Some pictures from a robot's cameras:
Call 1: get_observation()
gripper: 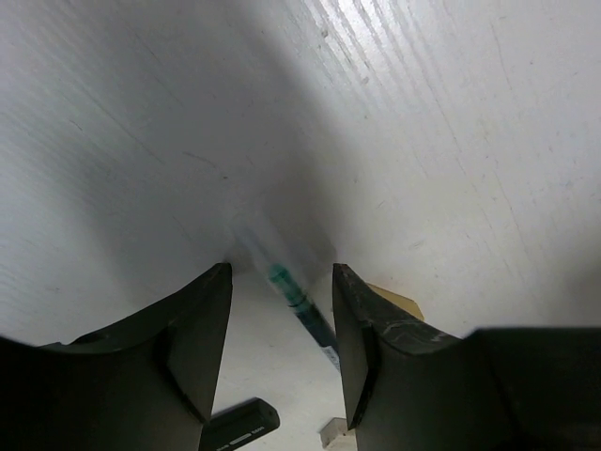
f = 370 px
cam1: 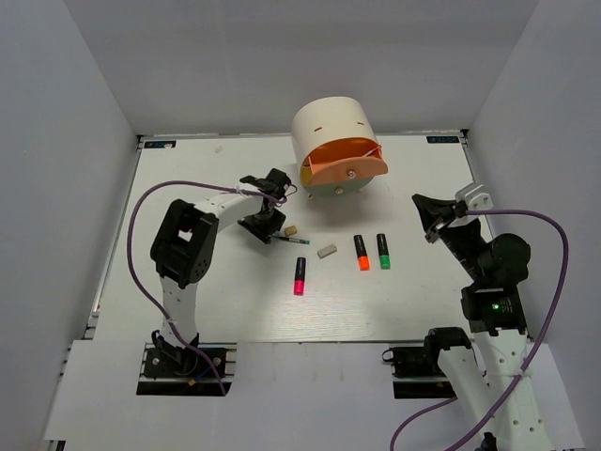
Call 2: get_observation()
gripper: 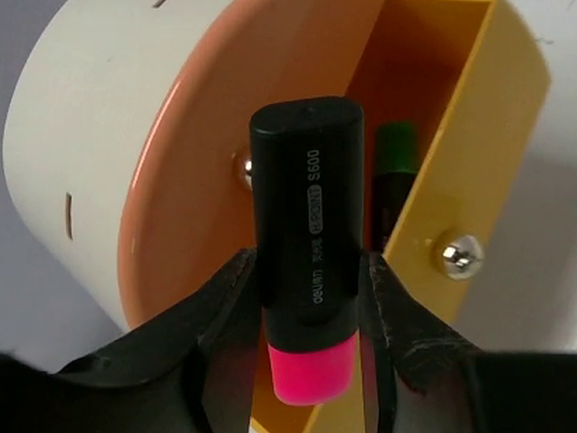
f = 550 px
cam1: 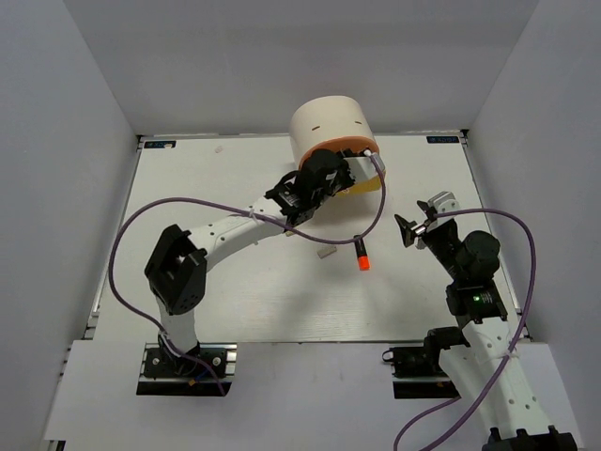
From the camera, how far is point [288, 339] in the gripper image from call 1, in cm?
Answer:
18 cm.
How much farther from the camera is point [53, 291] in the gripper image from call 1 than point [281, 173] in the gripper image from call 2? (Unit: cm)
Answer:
3 cm.
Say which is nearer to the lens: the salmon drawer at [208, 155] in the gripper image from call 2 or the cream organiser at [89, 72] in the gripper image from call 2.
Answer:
The salmon drawer.
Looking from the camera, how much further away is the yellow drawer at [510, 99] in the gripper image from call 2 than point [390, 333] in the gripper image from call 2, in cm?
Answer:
16 cm.
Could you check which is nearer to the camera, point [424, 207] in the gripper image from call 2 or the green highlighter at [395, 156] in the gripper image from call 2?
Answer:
Point [424, 207] in the gripper image from call 2.
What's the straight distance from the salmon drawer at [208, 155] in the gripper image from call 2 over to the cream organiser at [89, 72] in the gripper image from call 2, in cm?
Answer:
9 cm.
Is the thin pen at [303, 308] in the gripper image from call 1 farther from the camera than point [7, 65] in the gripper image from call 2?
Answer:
No.
